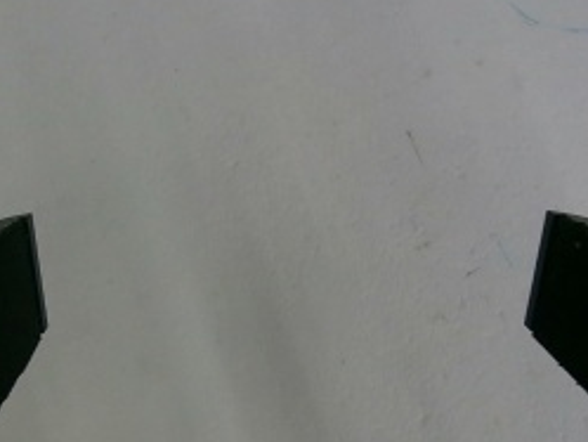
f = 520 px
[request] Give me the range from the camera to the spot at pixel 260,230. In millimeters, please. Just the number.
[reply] 205
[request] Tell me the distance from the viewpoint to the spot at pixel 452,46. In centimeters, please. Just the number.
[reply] 22.0
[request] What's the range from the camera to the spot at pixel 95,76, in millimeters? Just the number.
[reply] 209
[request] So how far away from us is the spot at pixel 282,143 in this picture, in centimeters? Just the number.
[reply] 21.0
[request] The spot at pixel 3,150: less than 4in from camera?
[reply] No
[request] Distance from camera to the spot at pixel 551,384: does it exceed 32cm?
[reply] No
